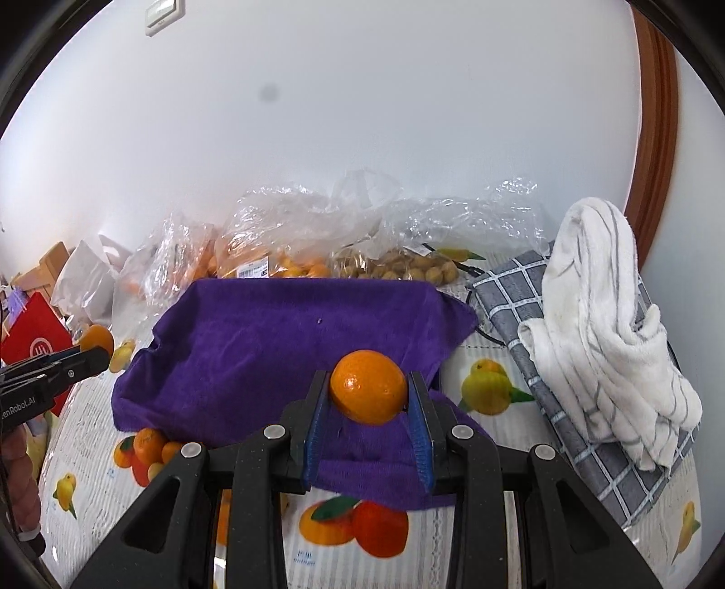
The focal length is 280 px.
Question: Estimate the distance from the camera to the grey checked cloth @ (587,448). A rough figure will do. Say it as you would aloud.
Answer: six inches

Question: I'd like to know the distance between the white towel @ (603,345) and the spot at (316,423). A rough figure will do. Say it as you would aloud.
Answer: nine inches

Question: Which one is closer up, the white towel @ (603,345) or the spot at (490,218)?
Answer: the white towel @ (603,345)

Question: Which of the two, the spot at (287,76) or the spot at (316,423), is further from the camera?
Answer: the spot at (287,76)

